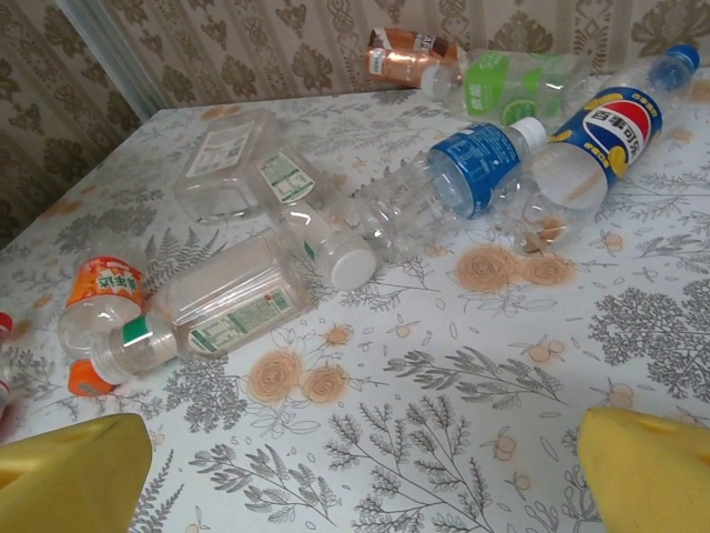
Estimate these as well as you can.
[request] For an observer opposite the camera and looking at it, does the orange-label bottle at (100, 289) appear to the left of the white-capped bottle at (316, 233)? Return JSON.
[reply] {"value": "no"}
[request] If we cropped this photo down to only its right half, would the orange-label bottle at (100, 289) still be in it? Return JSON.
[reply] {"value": "no"}
